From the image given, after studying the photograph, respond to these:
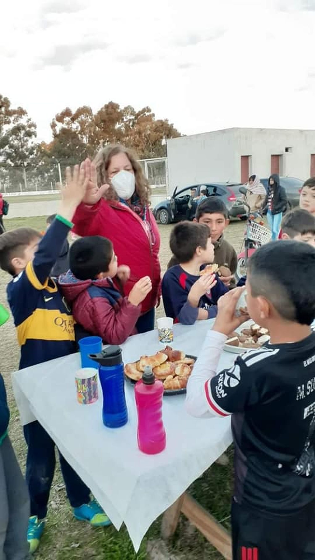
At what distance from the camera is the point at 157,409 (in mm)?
1291

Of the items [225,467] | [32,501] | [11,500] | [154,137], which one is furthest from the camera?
[154,137]

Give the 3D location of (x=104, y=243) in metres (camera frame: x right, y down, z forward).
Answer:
(-0.27, -0.19, 2.07)

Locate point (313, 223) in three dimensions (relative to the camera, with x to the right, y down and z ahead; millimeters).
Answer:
(1113, -399, 2842)

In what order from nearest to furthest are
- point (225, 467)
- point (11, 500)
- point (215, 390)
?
point (215, 390) → point (11, 500) → point (225, 467)

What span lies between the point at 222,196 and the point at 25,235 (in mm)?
10877

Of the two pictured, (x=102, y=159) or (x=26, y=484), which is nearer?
(x=26, y=484)

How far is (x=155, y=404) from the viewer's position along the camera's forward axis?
4.21 ft

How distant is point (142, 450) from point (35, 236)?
125 centimetres

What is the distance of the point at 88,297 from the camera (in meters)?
2.00

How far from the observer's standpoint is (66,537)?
2.14 metres

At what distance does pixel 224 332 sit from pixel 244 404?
0.26 metres

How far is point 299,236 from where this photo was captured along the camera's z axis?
2781 millimetres

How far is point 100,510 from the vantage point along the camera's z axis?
2.20m

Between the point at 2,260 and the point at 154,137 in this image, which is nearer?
the point at 2,260

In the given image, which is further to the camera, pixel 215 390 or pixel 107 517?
pixel 107 517

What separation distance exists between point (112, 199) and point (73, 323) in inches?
35.9

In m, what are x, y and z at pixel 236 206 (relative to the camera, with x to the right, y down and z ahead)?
(2.47, -2.30, 12.44)

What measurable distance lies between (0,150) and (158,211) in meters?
32.2

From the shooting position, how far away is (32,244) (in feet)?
6.77

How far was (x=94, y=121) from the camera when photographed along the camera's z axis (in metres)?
46.8

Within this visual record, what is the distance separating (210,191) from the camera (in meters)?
12.8

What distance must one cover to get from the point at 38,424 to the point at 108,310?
657mm
